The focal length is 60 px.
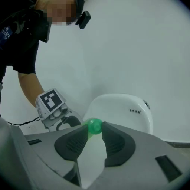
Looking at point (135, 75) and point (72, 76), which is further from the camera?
point (72, 76)

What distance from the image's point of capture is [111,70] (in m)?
0.60

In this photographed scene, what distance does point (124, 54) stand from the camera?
1.486 ft

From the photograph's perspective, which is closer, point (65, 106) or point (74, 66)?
point (65, 106)

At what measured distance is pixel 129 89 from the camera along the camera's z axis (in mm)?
530

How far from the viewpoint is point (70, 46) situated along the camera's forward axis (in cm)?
75.8

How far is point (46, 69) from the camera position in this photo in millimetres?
555

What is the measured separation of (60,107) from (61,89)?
54.2cm

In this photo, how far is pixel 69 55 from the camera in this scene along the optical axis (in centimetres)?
75.5

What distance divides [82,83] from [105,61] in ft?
1.48

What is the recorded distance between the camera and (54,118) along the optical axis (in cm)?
22.1

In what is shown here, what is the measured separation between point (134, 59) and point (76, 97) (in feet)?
2.76

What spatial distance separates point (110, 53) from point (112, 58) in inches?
2.69

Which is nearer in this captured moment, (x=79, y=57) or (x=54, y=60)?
(x=54, y=60)

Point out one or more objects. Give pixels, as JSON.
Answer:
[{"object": "green cap", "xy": [95, 126]}]

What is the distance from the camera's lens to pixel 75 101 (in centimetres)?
79.1

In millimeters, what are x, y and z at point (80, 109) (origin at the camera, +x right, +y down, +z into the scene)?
(-225, 214, 812)

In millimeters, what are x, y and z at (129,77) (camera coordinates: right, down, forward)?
(341, -181, 497)
